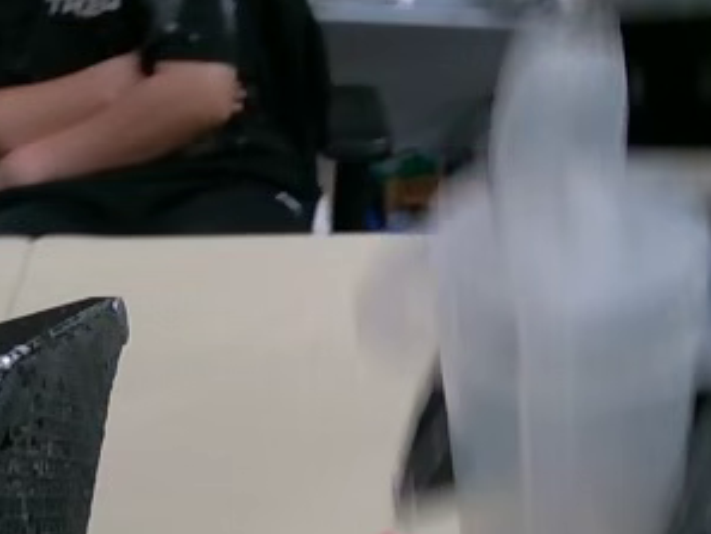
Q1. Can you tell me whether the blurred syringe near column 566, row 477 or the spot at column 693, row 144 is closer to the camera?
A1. The closer one is the blurred syringe near column 566, row 477.

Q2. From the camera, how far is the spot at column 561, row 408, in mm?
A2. Maybe 130 millimetres.

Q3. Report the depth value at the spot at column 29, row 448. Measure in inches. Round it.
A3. The spot at column 29, row 448 sits about 3 inches away.

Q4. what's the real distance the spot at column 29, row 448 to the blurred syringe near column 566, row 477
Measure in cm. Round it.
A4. Straight line: 8 centimetres.

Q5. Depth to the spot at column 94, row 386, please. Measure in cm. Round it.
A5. That's 9 centimetres.

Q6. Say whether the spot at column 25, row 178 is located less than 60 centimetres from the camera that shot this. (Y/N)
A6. N

